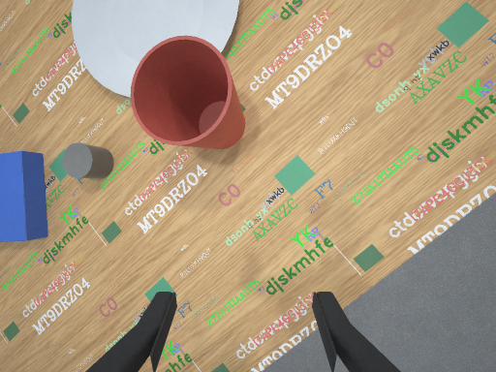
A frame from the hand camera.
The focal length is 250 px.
| the plate located at (140, 27) left or right of hand | left |
| estimated depth of the cylinder located at (87, 161) | 292 millimetres |
| pixel (15, 134) or pixel (425, 210) closer to end-of-arm tool | pixel (425, 210) |
| delta to the cup located at (187, 95) (gripper frame) | 61 millimetres to the left / 92 millimetres up / 182 millimetres forward |
